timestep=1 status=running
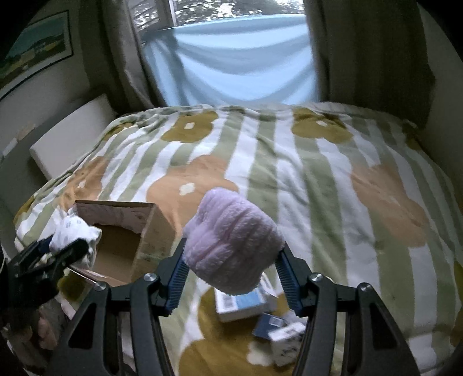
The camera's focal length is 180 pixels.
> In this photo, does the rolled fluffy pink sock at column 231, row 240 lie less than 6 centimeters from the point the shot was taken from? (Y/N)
N
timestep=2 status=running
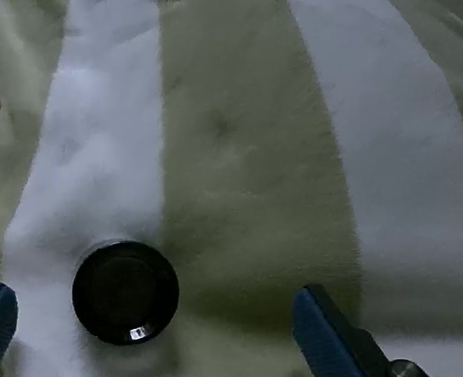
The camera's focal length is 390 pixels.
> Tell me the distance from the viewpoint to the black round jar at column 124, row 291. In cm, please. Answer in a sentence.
From the lens, the black round jar at column 124, row 291 is about 11.9 centimeters away.
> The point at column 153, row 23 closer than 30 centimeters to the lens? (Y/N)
Y
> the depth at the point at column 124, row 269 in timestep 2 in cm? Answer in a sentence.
The depth at the point at column 124, row 269 in timestep 2 is 12.1 centimeters.
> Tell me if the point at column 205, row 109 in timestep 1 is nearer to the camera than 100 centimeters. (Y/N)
Y
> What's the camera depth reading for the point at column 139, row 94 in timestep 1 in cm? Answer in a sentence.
The point at column 139, row 94 in timestep 1 sits 89.1 centimeters from the camera.
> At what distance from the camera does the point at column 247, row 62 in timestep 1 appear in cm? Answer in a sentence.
The point at column 247, row 62 in timestep 1 has a depth from the camera of 79.7 centimeters.
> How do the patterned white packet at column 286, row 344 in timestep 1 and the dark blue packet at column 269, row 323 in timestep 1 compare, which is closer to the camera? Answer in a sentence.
Comparing the patterned white packet at column 286, row 344 in timestep 1 and the dark blue packet at column 269, row 323 in timestep 1, the smaller distance from the camera belongs to the patterned white packet.
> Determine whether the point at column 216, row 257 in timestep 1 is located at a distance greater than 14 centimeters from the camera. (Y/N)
N
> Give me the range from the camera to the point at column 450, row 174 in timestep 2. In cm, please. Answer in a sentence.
The point at column 450, row 174 in timestep 2 has a depth from the camera of 14.1 centimeters.
